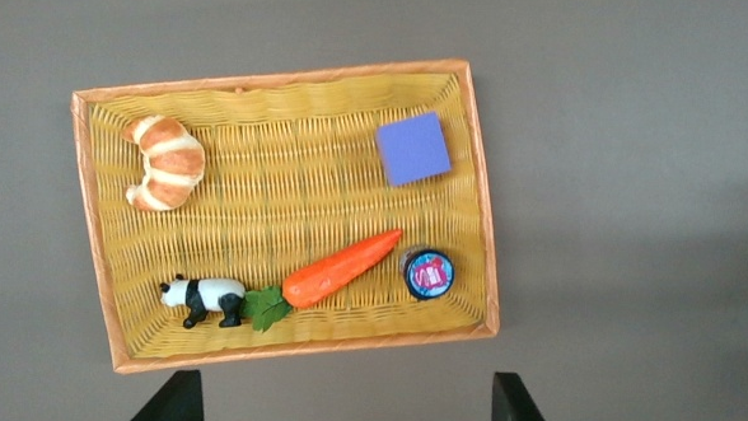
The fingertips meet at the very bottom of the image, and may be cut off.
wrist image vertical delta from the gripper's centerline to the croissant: up 10 centimeters
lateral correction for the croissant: left
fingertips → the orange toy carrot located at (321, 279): 36 centimeters
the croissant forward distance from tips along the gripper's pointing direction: 34 centimeters
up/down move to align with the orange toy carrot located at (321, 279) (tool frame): down 4 centimeters
